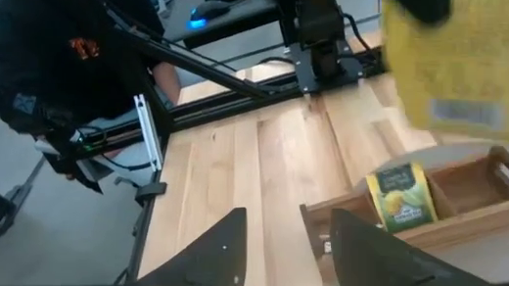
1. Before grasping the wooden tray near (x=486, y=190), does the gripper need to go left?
no
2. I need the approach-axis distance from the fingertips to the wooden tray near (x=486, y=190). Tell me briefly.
About 10.1 inches.
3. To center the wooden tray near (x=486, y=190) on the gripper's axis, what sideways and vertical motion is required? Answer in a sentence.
The gripper should go 10.5 inches right and 4.2 inches down.
